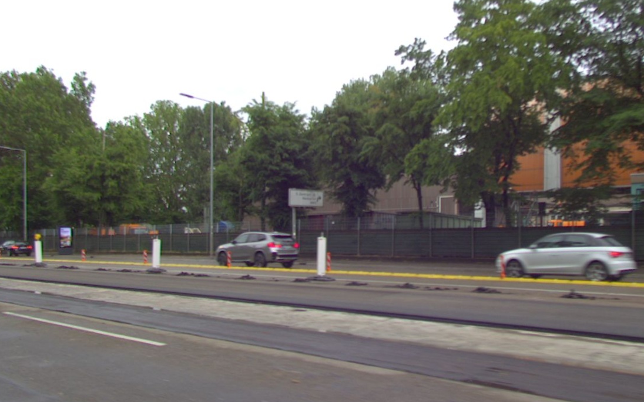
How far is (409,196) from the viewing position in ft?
184

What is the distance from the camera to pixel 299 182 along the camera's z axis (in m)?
37.4

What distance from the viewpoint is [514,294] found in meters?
10.6

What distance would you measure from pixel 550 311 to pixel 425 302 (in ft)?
7.71

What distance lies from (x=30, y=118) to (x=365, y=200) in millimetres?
46322

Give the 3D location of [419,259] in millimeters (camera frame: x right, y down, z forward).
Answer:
(5186, 2974, 30533)

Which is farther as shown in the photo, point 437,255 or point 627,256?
point 437,255

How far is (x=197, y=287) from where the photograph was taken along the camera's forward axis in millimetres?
14673

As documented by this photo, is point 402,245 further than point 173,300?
Yes

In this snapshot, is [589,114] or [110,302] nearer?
[110,302]

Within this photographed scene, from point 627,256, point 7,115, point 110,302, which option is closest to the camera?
point 110,302

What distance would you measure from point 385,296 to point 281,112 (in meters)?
28.6

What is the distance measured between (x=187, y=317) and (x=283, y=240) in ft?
49.5

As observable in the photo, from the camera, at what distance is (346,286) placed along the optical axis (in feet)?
43.5

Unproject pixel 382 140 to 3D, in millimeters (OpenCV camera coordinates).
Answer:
(3197, -3049, 30473)

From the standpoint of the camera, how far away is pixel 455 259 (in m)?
29.3

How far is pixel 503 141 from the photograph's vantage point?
87.4 feet

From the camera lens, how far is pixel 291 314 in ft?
32.9

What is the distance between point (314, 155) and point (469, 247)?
1356 centimetres

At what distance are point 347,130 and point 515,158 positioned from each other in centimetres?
994

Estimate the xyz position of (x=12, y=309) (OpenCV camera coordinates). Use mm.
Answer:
(-5921, 2034, 11477)

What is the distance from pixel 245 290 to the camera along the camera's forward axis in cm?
1357

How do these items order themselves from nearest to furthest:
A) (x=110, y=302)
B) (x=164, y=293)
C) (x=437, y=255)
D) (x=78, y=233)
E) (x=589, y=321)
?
(x=589, y=321), (x=110, y=302), (x=164, y=293), (x=437, y=255), (x=78, y=233)
